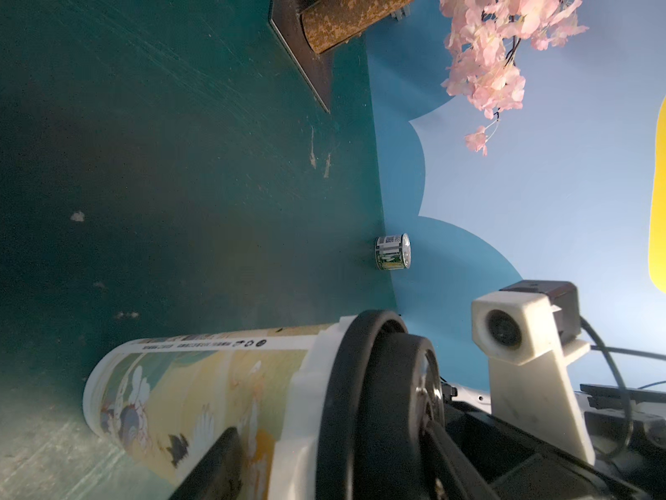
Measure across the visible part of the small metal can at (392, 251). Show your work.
Real size: about 6.3 cm
Edge pixels: (391, 236), (394, 269)
Size in the image = sqrt((394 - 391)^2 + (269 - 236)^2) = 33 px
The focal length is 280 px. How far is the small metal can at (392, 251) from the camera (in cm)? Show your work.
Distance from the camera = focal length * real size / size in the image = 280 * 6.3 / 33 = 53.5 cm
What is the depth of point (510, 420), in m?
0.171
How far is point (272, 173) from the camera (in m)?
0.294
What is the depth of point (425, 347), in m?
0.098
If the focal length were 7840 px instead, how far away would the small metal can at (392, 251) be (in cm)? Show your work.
Distance from the camera = focal length * real size / size in the image = 7840 * 6.3 / 33 = 1496.7 cm
